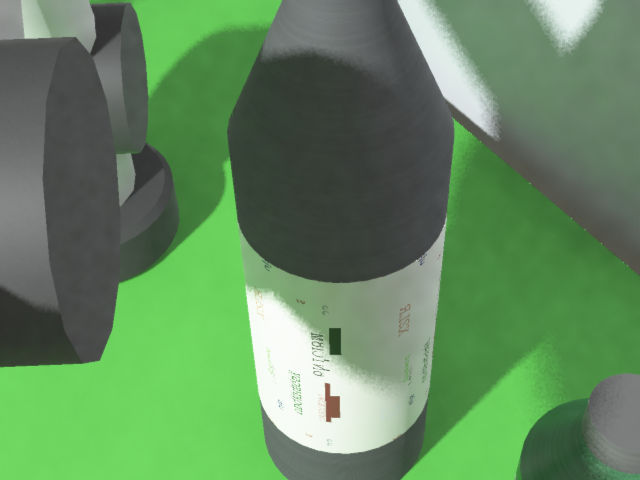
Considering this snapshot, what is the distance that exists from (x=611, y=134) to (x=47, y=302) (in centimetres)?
40.0

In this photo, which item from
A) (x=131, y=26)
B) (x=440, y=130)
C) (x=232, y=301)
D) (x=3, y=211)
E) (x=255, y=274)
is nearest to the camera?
(x=3, y=211)

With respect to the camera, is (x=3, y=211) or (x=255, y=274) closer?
(x=3, y=211)

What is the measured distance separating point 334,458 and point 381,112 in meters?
0.18

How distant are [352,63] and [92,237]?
100 millimetres

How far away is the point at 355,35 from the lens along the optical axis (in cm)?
28.1

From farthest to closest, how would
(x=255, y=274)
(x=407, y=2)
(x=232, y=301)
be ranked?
(x=407, y=2), (x=232, y=301), (x=255, y=274)

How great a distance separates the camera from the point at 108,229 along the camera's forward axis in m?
0.24

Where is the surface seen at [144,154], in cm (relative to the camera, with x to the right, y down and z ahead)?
(-9.8, -4.8, 54.6)

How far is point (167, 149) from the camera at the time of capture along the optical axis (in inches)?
23.66

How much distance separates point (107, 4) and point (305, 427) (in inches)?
8.79

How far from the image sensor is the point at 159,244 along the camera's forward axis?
52.9 cm

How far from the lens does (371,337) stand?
35.3 centimetres

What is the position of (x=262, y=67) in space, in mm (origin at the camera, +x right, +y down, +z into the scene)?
(-18, -53, 301)

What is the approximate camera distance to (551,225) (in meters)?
0.55

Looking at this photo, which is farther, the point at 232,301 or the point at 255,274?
the point at 232,301

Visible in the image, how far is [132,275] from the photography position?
52.5cm

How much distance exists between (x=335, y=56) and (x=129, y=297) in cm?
27.4

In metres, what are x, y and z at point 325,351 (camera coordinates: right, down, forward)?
(0.002, 0.041, 0.358)

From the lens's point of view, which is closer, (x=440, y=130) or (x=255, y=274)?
(x=440, y=130)

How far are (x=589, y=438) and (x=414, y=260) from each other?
81 mm

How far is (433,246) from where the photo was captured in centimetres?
34.0

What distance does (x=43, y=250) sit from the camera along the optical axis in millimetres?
185
